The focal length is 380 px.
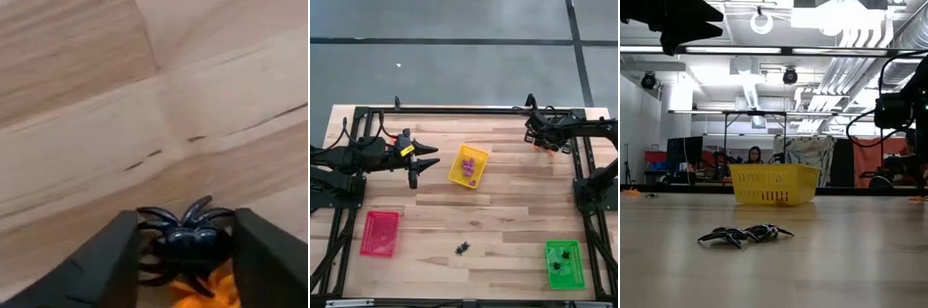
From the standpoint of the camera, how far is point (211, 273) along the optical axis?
0.105m

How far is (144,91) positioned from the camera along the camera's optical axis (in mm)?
109

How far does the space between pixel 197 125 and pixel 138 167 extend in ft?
0.069

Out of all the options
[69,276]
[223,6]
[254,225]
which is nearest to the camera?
[69,276]

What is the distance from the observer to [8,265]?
107 mm

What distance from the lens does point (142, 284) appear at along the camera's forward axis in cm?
10.6

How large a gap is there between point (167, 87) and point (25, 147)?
4.4 cm

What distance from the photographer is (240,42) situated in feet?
0.362

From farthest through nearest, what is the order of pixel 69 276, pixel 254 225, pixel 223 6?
pixel 223 6, pixel 254 225, pixel 69 276

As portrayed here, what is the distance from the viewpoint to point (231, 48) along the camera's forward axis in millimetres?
110

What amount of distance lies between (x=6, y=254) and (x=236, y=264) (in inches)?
2.52

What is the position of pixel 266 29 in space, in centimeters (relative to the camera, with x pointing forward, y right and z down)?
(11.1, 3.3, -3.6)

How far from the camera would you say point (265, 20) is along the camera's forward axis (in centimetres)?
11.1

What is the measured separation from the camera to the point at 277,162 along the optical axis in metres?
0.110

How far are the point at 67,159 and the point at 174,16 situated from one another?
5.1 cm

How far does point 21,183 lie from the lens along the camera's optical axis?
10.7cm

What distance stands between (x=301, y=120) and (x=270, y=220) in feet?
0.100

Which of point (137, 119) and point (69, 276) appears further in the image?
point (137, 119)

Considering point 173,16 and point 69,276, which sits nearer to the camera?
point 69,276

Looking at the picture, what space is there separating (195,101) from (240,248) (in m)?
0.043

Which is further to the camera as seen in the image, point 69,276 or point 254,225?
point 254,225

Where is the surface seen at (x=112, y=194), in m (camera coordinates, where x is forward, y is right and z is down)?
(0.108, -0.012, 0.012)

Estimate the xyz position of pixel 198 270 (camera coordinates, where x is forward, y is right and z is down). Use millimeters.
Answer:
(103, 12, 32)
